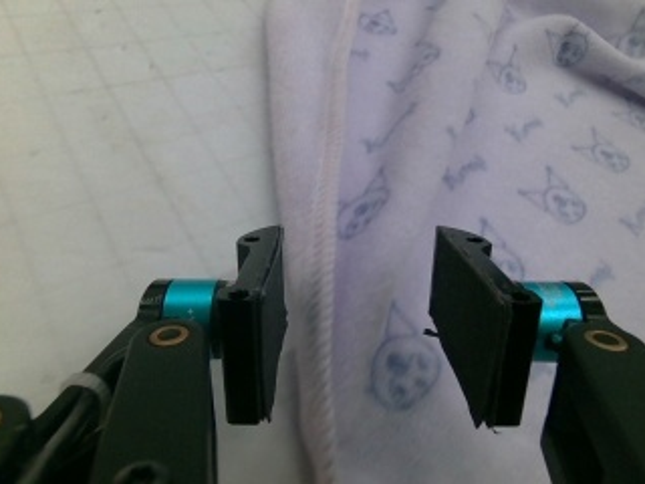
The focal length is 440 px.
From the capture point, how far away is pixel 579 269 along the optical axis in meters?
0.151

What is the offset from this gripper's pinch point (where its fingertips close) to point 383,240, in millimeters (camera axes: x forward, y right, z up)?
(1, 8, 8)

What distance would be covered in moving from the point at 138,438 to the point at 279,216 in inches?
3.48

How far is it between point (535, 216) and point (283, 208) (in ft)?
0.328

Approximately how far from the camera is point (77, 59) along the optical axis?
15.7 centimetres

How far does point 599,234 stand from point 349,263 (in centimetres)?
11.5

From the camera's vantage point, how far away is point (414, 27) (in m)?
0.201

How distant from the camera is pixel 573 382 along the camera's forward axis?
0.210 feet

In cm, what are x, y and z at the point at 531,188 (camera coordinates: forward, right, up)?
(17.2, 8.2, 2.1)

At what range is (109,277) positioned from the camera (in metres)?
0.113

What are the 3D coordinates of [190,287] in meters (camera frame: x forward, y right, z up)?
(0.079, -0.024, -0.008)

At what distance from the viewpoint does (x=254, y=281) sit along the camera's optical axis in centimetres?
7.6

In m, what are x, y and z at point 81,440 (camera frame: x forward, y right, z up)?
(0.057, -0.032, -0.026)

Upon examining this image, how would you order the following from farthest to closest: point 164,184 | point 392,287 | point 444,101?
point 444,101, point 164,184, point 392,287

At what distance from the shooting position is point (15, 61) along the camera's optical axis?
148mm

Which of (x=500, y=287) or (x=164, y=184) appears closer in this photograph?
(x=500, y=287)

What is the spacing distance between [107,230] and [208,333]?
63 millimetres

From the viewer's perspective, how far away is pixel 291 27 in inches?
7.09

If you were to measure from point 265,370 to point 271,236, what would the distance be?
0.030 metres

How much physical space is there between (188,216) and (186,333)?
0.068 meters

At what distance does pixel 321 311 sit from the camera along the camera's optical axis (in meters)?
0.094

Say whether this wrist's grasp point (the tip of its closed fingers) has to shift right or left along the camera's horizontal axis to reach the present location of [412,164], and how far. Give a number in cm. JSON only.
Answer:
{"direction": "right", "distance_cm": 2.0}

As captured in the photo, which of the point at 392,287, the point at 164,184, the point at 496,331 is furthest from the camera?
the point at 164,184

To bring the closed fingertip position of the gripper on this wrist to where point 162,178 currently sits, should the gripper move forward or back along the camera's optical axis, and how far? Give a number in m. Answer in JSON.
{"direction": "forward", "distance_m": 0.022}

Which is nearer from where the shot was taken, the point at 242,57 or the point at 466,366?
the point at 466,366

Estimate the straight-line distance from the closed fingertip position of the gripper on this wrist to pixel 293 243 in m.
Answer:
0.017

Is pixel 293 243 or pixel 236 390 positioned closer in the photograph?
pixel 236 390
